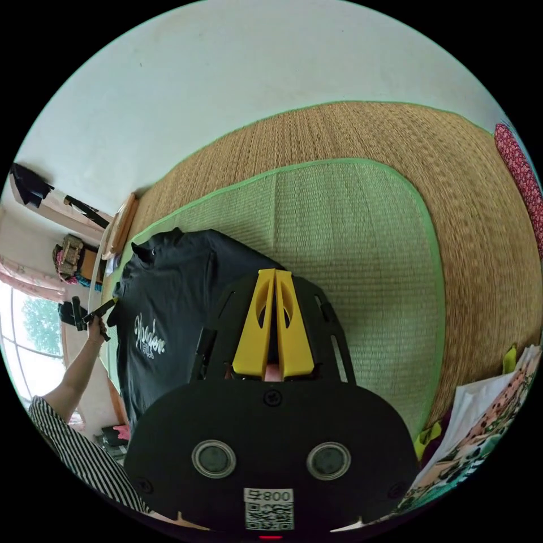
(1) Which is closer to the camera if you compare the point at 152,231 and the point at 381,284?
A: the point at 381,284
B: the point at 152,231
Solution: A
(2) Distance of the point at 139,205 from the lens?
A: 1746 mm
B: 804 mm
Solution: B
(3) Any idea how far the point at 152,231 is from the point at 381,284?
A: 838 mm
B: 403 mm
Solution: A
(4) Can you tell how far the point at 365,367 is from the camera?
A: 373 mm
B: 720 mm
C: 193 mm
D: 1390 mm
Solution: C
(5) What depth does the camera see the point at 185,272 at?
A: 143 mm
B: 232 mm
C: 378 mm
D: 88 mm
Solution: C
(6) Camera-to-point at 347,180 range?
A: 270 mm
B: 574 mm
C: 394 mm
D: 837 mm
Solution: A
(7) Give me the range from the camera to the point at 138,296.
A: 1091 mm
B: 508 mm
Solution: B
